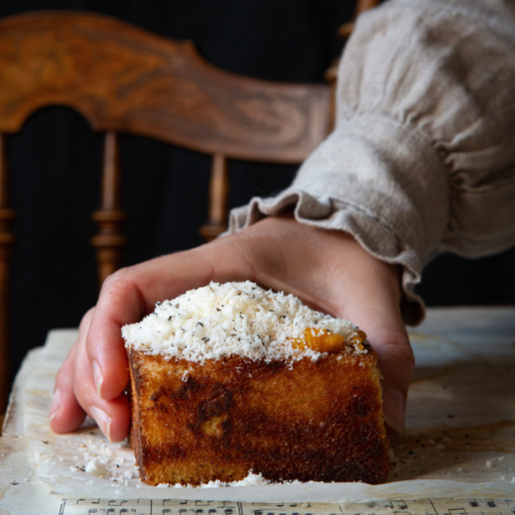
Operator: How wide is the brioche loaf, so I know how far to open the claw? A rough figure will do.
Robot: Roughly 9 centimeters.
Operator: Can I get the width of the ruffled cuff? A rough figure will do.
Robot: Roughly 7 centimeters.
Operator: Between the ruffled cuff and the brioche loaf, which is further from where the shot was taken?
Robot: The ruffled cuff.
